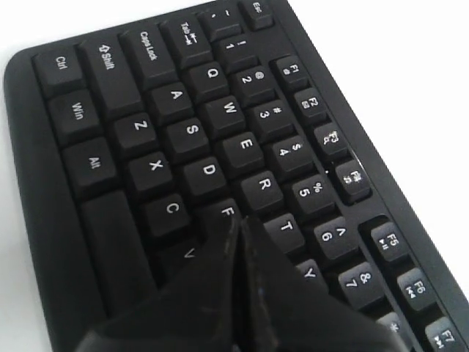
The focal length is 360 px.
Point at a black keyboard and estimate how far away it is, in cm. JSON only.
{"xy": [158, 126], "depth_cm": 15.1}
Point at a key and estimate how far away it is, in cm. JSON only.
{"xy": [72, 110], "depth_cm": 14.7}
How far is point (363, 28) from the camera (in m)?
0.206
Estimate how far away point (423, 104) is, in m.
0.191
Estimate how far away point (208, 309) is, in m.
0.063
